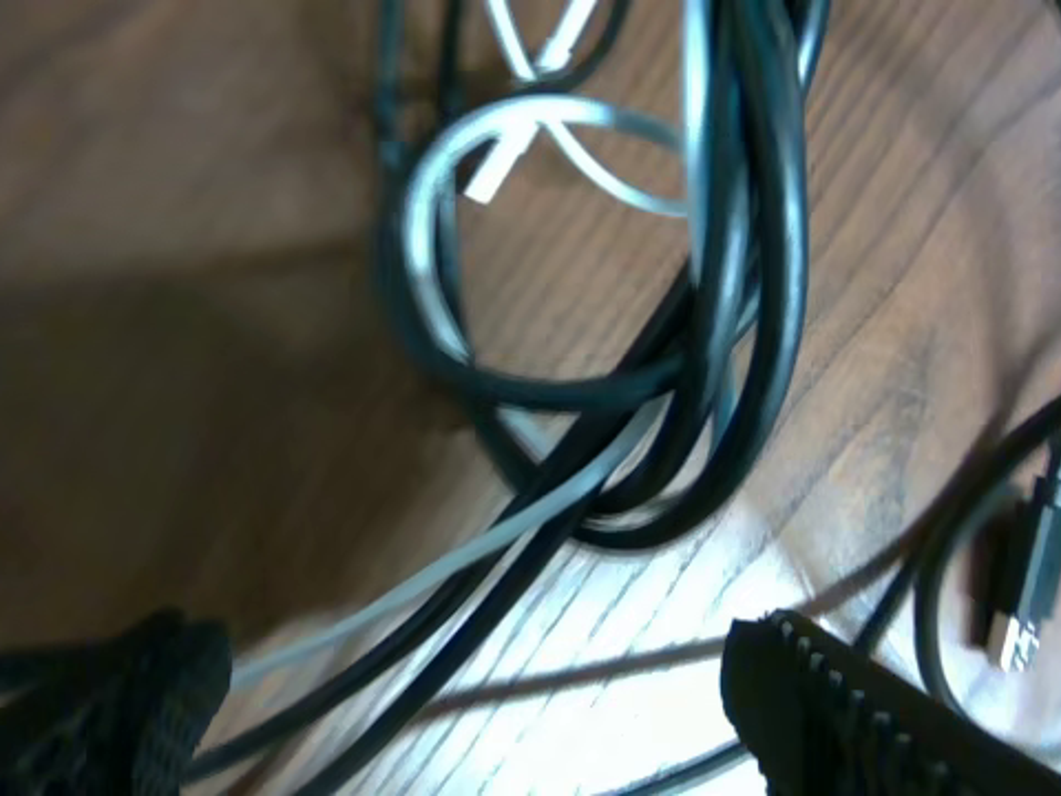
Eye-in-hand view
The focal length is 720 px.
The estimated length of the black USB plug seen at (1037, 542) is 47 mm.
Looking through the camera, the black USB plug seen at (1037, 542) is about 164 mm away.
